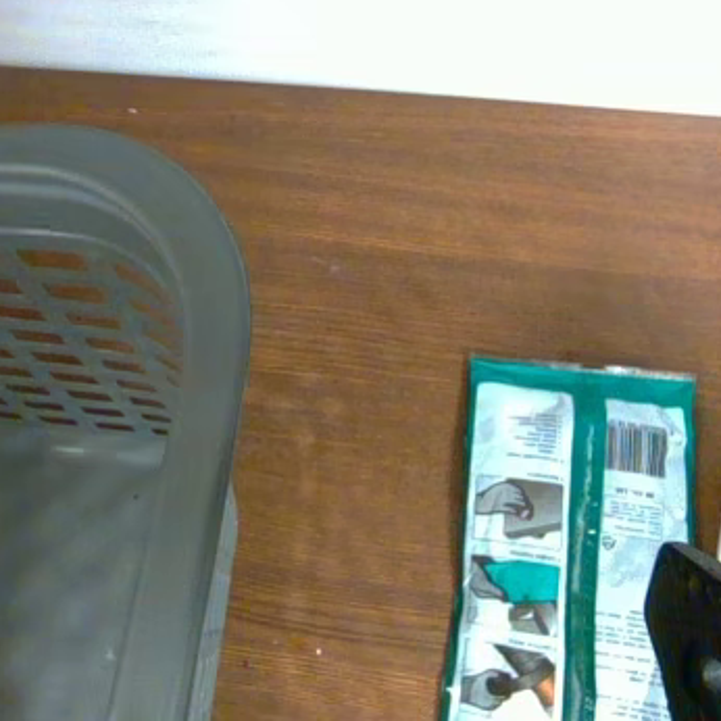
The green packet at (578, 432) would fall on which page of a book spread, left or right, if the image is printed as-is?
right
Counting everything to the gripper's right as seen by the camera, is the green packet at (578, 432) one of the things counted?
yes
